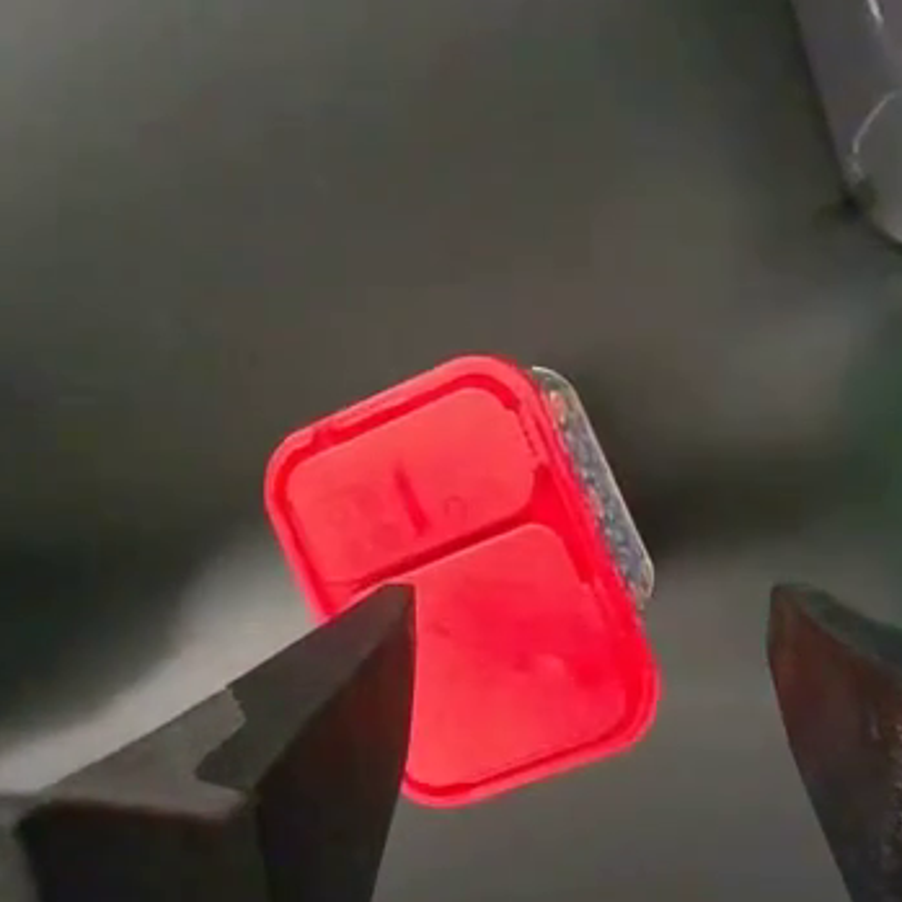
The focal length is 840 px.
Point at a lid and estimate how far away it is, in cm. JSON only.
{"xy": [422, 487], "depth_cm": 13.0}
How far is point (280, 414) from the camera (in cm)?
21.7
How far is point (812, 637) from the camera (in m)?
0.09
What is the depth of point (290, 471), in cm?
13.4
